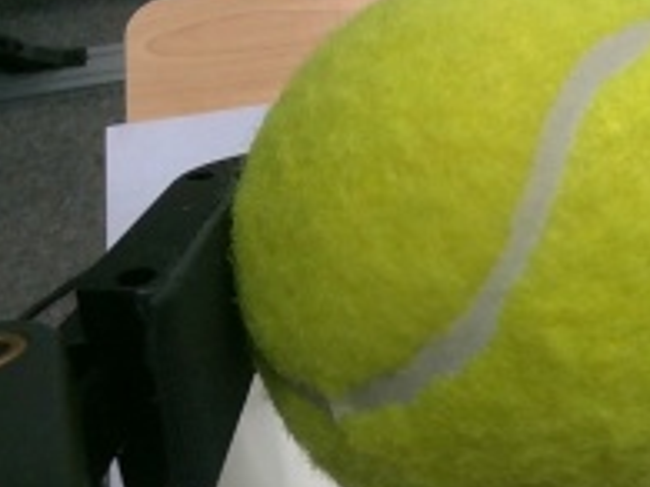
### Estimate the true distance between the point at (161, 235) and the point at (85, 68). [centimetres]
About 130.5 centimetres.

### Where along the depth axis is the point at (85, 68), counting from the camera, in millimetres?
About 1308 millimetres.

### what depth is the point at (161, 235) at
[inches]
About 3.5 inches.

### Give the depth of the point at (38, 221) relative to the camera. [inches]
About 45.7 inches.

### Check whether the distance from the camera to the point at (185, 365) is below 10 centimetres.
Yes.

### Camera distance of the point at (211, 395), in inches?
About 3.5 inches.

